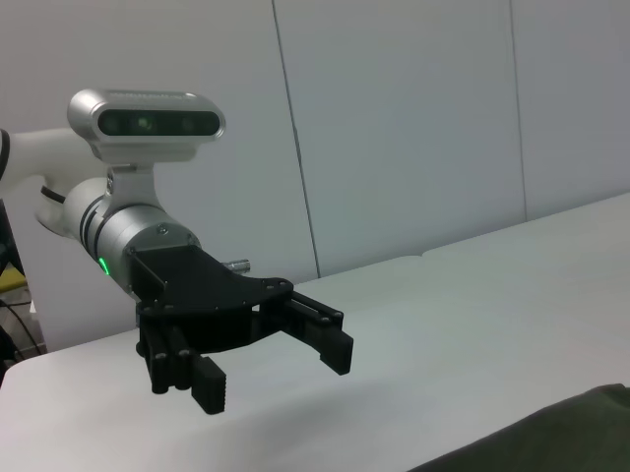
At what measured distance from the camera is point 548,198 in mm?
1059

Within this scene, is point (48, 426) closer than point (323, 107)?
Yes

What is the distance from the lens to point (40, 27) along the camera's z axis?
73.6 cm

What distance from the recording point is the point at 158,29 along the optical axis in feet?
2.564

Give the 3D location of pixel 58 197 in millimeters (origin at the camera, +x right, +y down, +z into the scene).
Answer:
(-221, -34, 507)

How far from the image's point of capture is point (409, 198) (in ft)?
3.152

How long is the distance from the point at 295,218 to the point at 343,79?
0.218 m

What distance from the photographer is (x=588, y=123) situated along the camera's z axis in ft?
3.448

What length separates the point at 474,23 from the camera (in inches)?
36.80

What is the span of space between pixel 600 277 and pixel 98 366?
0.612 m

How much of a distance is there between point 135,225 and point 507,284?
0.503 m

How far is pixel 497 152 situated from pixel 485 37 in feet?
0.608

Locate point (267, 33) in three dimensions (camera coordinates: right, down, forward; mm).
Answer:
(-73, -282, 828)

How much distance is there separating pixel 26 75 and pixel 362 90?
453 millimetres

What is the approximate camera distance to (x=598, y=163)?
107.8 centimetres

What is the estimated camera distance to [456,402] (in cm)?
50.8

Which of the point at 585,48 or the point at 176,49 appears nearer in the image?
the point at 176,49

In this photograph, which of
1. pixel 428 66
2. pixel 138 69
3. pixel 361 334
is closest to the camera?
pixel 361 334

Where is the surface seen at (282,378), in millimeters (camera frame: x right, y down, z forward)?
(-39, 143, 607)

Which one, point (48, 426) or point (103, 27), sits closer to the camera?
point (48, 426)

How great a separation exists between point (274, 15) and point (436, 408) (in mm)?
577

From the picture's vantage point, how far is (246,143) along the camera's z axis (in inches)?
33.52

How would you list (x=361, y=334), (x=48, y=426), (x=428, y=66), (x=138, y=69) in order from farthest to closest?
(x=428, y=66)
(x=138, y=69)
(x=361, y=334)
(x=48, y=426)
